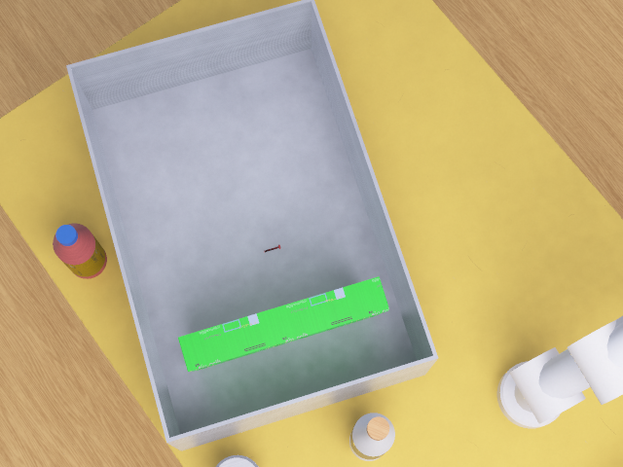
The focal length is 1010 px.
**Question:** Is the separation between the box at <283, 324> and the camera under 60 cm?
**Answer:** No.

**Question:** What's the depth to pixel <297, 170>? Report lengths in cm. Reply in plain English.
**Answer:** About 169 cm.

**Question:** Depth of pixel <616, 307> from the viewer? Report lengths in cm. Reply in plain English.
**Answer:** Maybe 164 cm.

